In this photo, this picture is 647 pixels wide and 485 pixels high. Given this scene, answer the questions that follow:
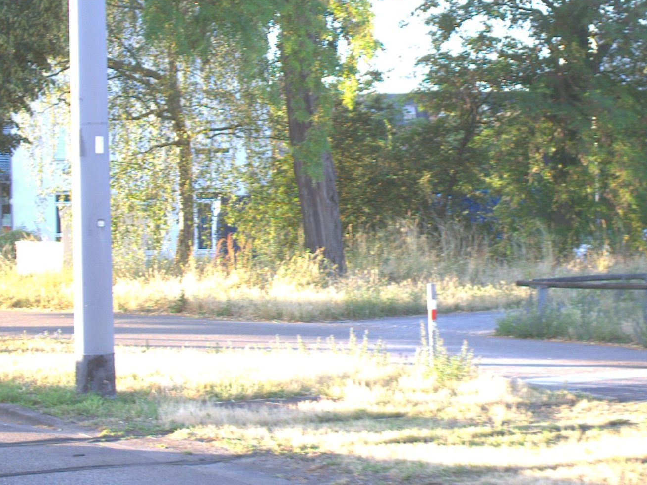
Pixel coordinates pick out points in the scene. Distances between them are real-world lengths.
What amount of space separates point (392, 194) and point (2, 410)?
2600 cm

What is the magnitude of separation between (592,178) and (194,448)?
23.5 m

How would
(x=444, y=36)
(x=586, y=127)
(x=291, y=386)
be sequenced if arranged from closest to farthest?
(x=291, y=386)
(x=586, y=127)
(x=444, y=36)

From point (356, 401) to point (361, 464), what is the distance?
13.1 ft

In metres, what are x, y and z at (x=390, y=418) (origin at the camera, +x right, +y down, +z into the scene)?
(0.54, 1.41, 13.70)

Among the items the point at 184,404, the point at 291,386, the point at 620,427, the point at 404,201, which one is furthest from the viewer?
the point at 404,201

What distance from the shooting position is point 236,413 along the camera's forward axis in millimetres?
13463

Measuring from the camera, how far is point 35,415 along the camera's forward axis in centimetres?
1366

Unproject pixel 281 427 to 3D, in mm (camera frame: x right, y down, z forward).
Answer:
(-319, 1387, 12777)

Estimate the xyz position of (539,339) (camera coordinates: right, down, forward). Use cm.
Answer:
(269, 120, 2120)

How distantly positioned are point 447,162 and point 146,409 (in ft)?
80.8

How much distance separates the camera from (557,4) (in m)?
38.5

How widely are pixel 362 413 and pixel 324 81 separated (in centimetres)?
1248

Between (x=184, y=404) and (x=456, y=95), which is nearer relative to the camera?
(x=184, y=404)

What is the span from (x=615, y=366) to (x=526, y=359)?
127cm

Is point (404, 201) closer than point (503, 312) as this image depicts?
No

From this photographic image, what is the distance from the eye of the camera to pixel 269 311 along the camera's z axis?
25366 millimetres

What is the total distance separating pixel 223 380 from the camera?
15.3 metres

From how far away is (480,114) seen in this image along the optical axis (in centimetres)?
3789

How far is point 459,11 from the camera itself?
3947cm

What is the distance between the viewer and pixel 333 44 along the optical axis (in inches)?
1216

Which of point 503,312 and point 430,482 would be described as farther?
point 503,312

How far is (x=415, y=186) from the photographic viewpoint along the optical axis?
38.5m
